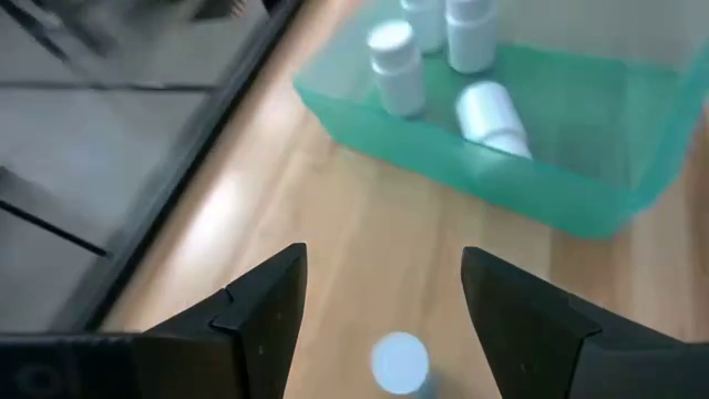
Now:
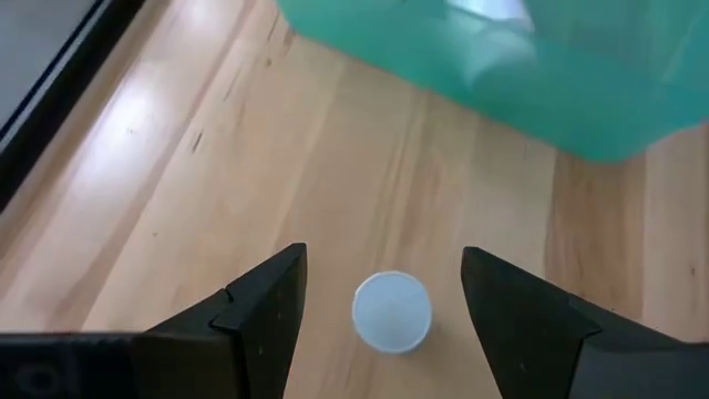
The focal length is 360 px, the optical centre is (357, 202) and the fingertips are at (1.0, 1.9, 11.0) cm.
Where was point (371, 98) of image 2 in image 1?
[398, 192]
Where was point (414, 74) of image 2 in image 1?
[431, 172]
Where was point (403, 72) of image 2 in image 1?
[423, 171]
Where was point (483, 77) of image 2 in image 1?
[487, 171]
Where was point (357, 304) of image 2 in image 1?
[376, 354]
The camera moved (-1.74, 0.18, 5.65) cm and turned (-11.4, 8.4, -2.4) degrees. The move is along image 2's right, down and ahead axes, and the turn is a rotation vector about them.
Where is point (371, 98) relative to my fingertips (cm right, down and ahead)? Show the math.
Match in image 1: (398, 192)
Lens distortion: small
With the camera's turn undone = (398, 192) rotated by (11.4, -8.4, 2.4) degrees = (347, 120)
Parallax in x = 347 - 371 = -24 px
Pixels from centre = 347 - 357 = -10 px
Depth = (focal length * move right - pixels from centre * move ahead) / parallax = (360 * (-1.74) - (-10) * 5.65) / (-24) = (-626.4 - (-56.5)) / (-24) = -569.9 / (-24) = 23.7 cm
Right of the camera = (x - centre x) * depth / focal length = (371 - 357) * 23.7 / 360 = 0.9 cm
Down from the camera = (y - centre y) * depth / focal length = (98 - 202) * 23.7 / 360 = -6.8 cm
Offset = (right, down, depth) - fingertips = (0.9, -6.8, 23.7) - (1.0, 1.9, 11.0) = (-0.1, -8.7, 12.7) cm
Would the fingertips close on that exact spot? no
